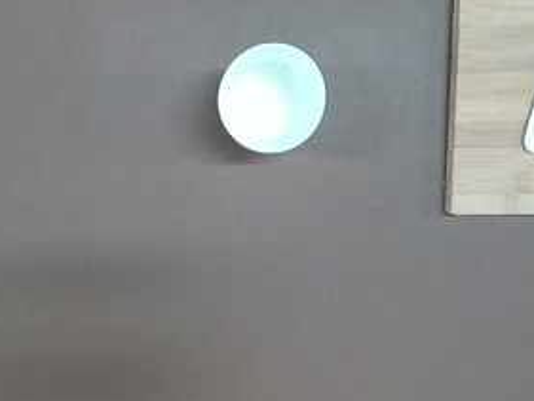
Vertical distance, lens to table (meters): 0.617
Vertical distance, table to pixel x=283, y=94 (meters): 0.041
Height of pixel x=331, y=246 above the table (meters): 0.000
